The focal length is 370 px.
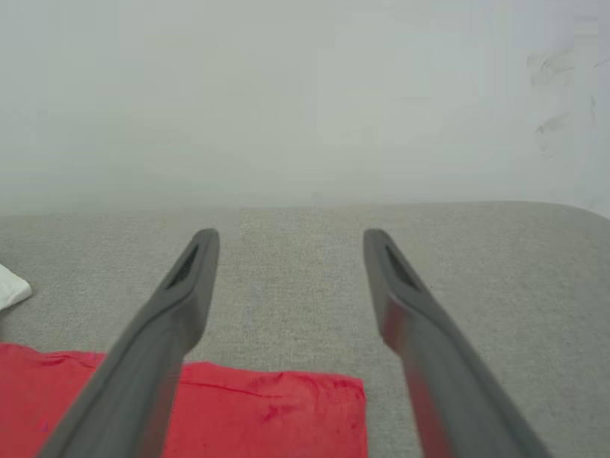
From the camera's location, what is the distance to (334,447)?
0.202 meters

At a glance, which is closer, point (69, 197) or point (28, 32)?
point (28, 32)

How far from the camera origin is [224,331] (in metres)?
0.268

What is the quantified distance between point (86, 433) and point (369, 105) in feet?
1.783

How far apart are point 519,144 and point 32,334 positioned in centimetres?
64.6

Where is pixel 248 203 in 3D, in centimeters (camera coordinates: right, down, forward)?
(-9.9, -4.4, 63.5)

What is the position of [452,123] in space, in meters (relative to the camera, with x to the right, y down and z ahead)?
(0.218, -0.156, 0.549)

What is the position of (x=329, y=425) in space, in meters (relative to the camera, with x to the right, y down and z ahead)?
(0.014, 0.112, 0.211)

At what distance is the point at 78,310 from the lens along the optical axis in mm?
288

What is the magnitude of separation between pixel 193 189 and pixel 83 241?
262mm

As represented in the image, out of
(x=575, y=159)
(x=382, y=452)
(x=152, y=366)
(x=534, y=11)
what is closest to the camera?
(x=152, y=366)

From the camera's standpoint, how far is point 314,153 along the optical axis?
0.582 m

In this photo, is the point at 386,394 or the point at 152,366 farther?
the point at 386,394

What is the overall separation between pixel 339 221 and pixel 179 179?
0.339 meters

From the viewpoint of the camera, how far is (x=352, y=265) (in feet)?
1.073

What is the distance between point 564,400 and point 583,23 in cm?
48.6

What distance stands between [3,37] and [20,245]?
1.115 ft

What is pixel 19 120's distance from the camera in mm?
557

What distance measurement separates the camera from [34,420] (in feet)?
0.701

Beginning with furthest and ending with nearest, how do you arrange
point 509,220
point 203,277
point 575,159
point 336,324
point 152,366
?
point 575,159
point 509,220
point 336,324
point 203,277
point 152,366

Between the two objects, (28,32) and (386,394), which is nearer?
(386,394)

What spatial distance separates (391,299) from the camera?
0.275 ft

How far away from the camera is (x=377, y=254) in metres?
0.096
